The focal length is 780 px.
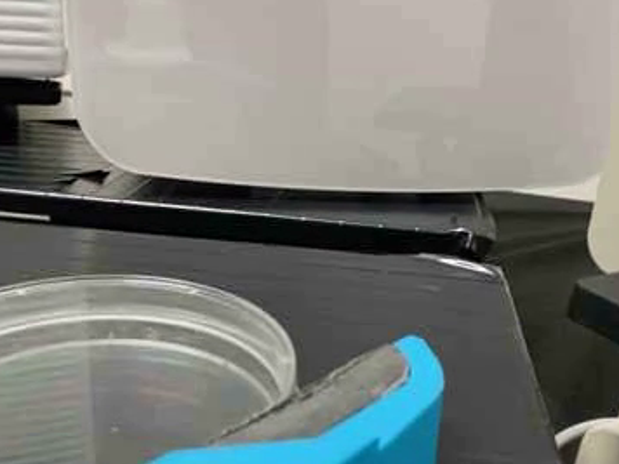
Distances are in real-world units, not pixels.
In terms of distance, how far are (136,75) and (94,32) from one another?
2.5 cm

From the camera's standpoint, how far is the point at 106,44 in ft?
1.174

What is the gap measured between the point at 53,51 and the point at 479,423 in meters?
0.431

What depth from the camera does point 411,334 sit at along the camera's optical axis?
244 millimetres

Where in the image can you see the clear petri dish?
[63, 393]

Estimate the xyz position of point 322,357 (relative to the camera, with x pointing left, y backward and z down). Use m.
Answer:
(-0.004, -0.225, 0.036)

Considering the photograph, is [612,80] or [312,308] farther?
[612,80]

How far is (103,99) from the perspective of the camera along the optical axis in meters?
0.368

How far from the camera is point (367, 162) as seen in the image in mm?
403

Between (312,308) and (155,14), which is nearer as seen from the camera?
(312,308)

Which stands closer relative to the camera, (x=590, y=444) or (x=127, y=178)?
(x=590, y=444)

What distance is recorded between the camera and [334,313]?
0.845 feet

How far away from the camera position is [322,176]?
0.403m

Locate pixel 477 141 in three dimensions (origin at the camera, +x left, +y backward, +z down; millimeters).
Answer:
(-87, -405, -47)

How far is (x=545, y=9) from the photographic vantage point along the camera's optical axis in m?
0.381

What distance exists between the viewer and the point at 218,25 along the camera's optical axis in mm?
363

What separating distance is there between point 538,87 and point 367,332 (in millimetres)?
208

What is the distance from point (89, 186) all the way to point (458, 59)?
20.0cm
